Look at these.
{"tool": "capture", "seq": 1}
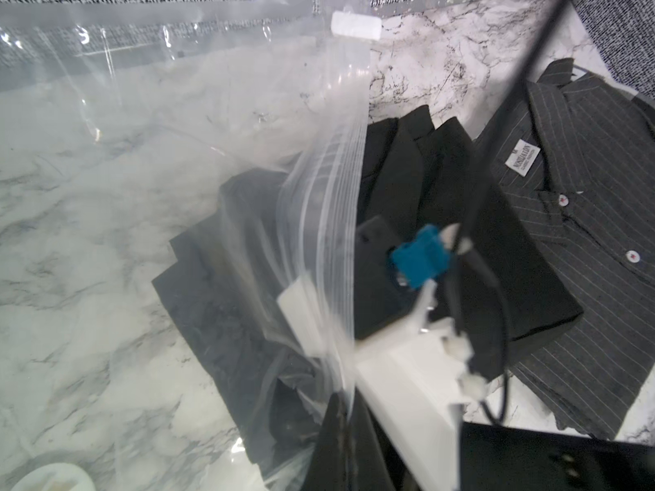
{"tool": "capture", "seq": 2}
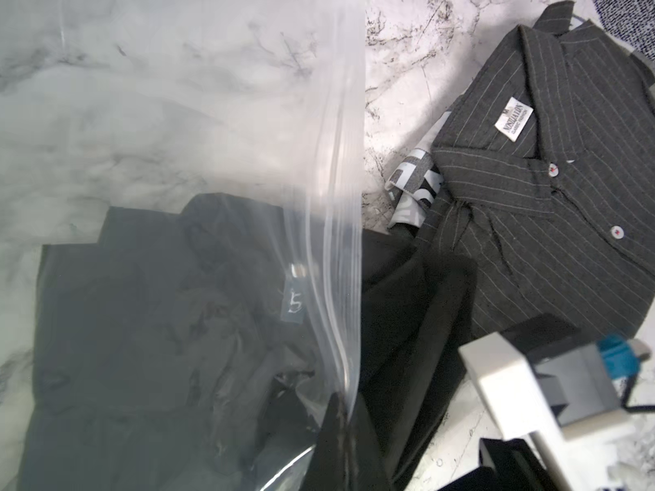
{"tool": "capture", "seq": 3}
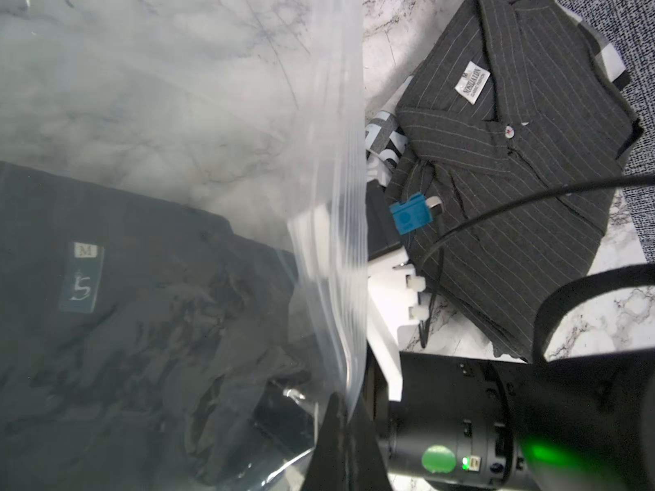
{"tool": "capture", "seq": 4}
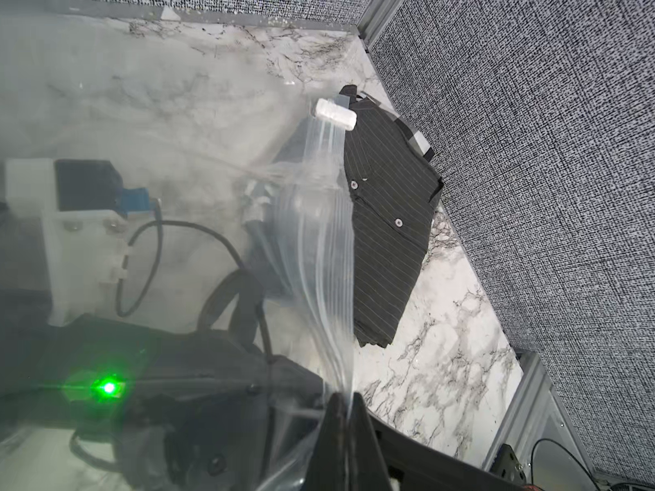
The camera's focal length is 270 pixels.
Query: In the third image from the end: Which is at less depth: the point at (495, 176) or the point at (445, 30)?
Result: point at (495, 176)
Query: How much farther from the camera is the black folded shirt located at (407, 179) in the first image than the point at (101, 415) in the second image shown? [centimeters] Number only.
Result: 6.8
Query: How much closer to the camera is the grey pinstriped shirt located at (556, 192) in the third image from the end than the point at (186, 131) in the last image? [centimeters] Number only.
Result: 7.5
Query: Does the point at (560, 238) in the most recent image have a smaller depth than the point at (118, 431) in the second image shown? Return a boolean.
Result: false
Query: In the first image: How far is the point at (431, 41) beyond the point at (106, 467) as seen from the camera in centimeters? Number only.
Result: 12.2
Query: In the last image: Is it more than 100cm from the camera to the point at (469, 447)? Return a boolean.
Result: false
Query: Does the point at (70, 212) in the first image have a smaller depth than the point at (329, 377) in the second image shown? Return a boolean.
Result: false
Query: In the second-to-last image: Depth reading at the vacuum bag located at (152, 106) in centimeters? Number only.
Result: 19.6
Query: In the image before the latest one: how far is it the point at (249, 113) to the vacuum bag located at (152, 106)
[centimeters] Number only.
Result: 6.3
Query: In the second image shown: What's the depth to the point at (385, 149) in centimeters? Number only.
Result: 23.8
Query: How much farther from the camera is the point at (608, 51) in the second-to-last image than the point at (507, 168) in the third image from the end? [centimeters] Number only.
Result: 6.4
